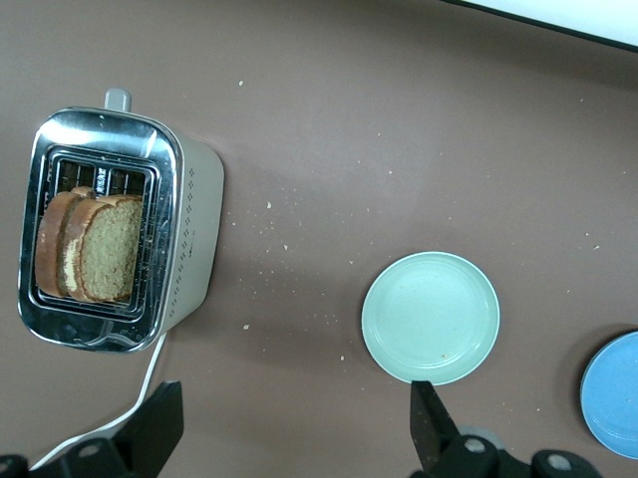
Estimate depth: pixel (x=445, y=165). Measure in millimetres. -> ~555 millimetres
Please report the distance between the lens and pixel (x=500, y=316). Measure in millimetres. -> ~575 millimetres
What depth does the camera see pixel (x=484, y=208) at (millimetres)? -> ~560 millimetres
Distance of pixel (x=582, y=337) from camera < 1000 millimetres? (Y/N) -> Y
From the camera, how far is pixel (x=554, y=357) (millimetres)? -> ~579 millimetres
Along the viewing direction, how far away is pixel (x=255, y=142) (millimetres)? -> ~555 millimetres
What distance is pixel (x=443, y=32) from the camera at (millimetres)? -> ~537 millimetres
